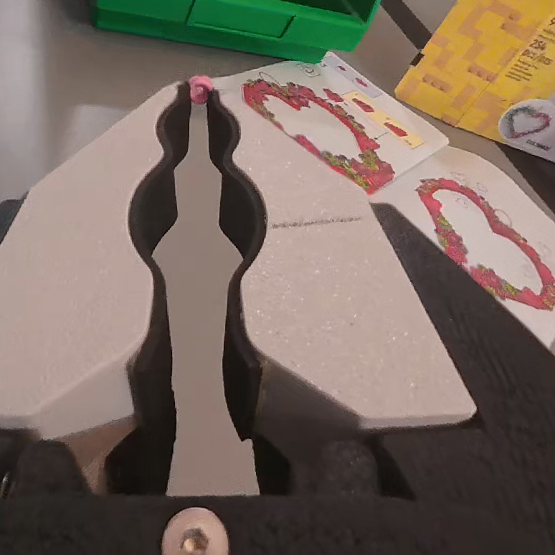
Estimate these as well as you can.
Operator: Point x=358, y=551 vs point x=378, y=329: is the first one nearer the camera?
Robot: yes
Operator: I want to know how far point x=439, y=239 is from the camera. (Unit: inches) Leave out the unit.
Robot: 14.2
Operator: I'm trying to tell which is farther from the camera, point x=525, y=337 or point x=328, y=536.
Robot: point x=525, y=337
